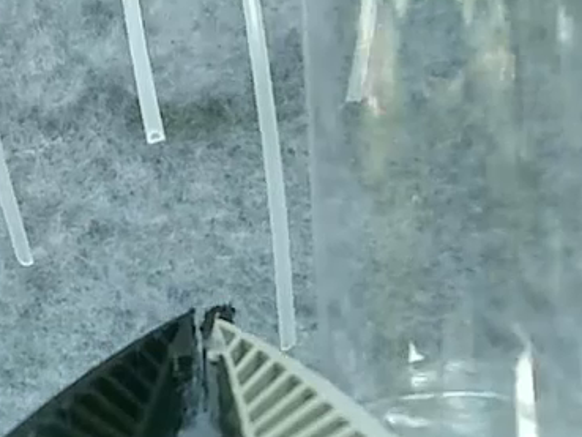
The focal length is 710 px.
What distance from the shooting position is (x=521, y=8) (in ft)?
0.426

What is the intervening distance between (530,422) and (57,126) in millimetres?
102

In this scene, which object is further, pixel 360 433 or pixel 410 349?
pixel 410 349

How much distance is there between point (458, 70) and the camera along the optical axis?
0.130m

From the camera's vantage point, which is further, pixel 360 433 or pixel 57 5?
pixel 57 5

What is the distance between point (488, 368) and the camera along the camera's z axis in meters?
0.127

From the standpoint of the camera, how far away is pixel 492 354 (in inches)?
5.00

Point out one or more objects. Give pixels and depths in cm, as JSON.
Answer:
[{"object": "bottle", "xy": [453, 169], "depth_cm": 12.9}]

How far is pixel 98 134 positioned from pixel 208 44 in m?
0.027

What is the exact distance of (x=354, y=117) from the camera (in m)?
0.131

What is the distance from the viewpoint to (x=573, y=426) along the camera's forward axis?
12.5 centimetres

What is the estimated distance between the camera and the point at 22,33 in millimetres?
138

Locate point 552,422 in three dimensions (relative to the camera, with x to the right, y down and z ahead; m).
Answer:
(0.044, 0.034, 0.126)

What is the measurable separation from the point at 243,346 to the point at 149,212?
3.3cm

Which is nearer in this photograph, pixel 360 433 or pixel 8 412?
pixel 360 433

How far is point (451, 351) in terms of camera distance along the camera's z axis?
0.419 ft

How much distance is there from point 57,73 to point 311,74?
0.050 metres

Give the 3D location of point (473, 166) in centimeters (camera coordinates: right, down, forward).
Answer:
(3.2, -0.9, 12.9)
